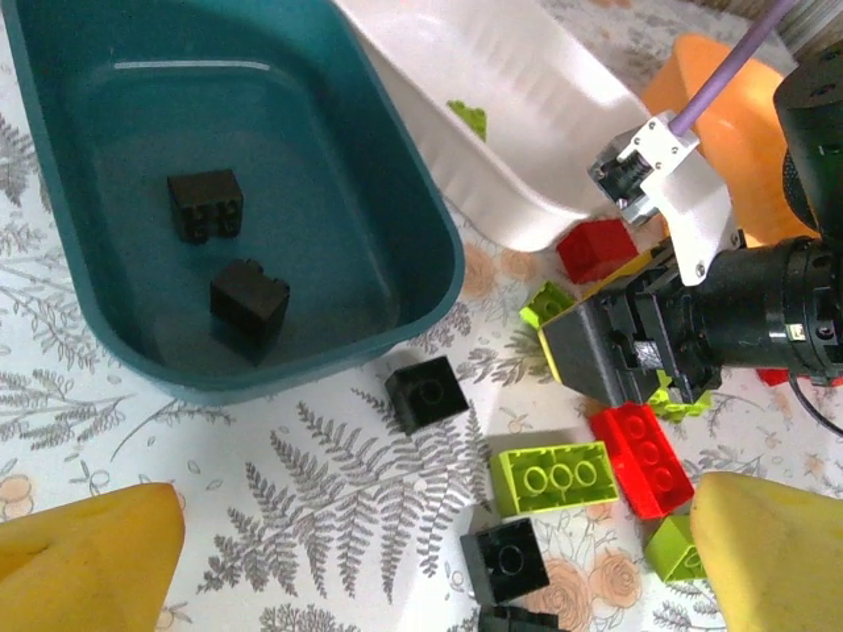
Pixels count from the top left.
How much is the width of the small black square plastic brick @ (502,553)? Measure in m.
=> 0.035
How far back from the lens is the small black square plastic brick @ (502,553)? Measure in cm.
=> 24.2
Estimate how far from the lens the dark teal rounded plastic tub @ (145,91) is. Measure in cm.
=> 30.1
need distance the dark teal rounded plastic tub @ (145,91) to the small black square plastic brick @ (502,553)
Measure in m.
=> 0.324
